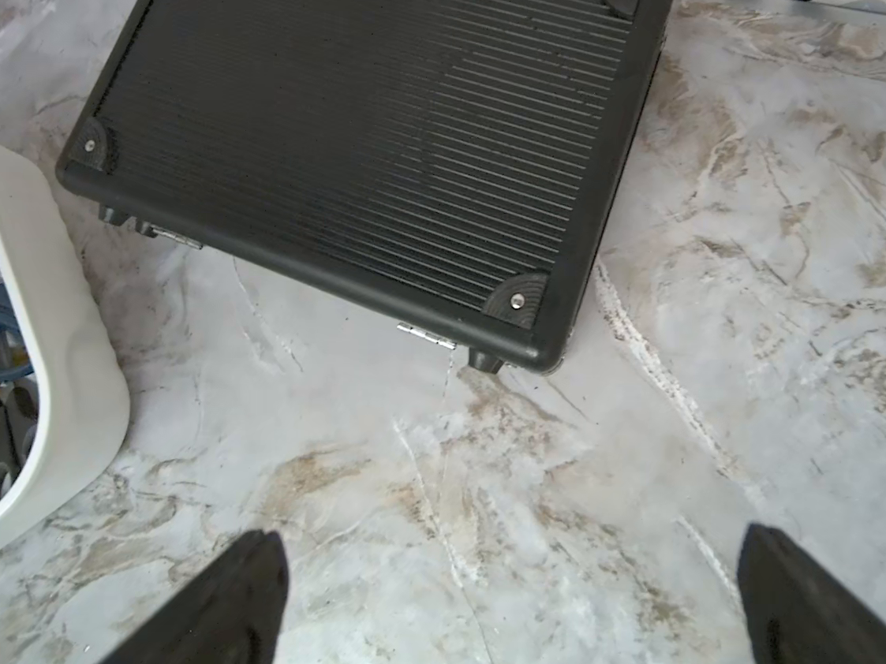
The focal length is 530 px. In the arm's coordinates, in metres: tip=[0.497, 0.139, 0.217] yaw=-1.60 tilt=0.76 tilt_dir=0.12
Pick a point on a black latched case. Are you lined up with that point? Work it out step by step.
Black latched case: at (365, 104)
Where the gripper would land if lowered straight down: (570, 468)
Error right in the image ≈ -0.098 m
Error up in the image ≈ 0.168 m
Image right, in the arm's axes = (cos(yaw), sin(yaw)) = (cos(-1.60), sin(-1.60)) = (-0.029, -1.000)
Image up, in the arm's axes = (-sin(yaw), cos(yaw)) = (1.000, -0.029)
Move = error right · image right + error up · image up = -0.098 · (-0.029, -1.000) + 0.168 · (1.000, -0.029) = (0.171, 0.093) m
New position = tip + move = (0.497, 0.139) + (0.171, 0.093) = (0.668, 0.232) m
Length of the move = √(0.171² + 0.093²) = 0.195 m
Lined up (within 0.02 m)? 0.195 ≥ 0.02, so no
